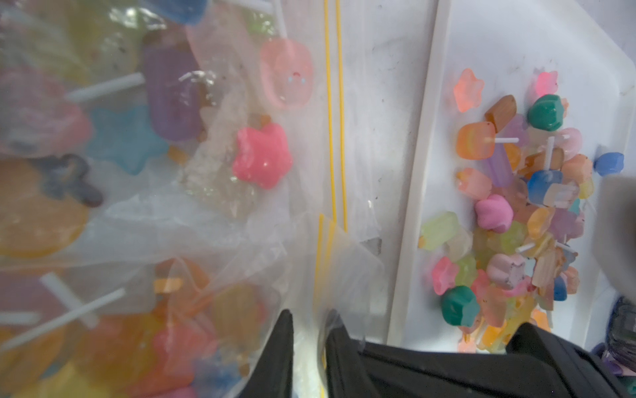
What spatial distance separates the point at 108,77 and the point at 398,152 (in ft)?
0.394

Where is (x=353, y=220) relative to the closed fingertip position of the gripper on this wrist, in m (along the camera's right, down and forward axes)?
(0.020, -0.039, 0.018)

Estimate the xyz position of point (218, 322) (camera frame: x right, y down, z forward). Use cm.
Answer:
(-3.6, 4.5, 8.6)

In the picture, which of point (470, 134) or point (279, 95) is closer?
point (279, 95)

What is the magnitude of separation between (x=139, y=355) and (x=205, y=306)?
0.023 meters

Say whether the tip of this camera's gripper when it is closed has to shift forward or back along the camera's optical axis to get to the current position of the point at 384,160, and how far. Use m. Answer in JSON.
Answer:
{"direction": "forward", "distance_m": 0.023}

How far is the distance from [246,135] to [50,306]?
0.076 metres

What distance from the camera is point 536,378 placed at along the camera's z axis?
0.079m

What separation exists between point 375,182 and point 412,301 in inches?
2.88

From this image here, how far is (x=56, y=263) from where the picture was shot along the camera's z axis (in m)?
0.070

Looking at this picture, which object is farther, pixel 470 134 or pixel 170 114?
pixel 470 134

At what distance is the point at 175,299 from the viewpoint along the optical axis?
0.267 ft

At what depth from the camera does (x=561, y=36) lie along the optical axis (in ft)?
0.552

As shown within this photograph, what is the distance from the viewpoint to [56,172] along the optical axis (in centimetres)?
6.6

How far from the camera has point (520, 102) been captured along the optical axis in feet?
0.514

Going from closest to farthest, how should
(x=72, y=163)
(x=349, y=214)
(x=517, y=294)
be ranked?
(x=72, y=163) < (x=349, y=214) < (x=517, y=294)

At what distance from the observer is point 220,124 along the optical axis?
77 mm

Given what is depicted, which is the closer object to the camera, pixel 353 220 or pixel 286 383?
pixel 286 383

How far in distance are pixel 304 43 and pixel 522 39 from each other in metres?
0.160

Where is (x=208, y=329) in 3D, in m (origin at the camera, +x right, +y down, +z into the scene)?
(-0.039, 0.047, 0.083)

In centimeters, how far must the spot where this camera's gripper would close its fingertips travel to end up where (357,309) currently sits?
3.0

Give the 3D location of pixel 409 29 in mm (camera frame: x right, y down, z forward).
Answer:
(50, -81, 115)

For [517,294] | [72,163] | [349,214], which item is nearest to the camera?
[72,163]

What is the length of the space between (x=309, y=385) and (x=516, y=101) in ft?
0.690

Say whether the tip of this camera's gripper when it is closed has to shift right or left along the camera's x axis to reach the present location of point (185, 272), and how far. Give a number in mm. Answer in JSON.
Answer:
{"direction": "left", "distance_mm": 48}

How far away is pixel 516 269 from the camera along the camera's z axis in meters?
0.142

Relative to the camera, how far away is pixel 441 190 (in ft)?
0.438
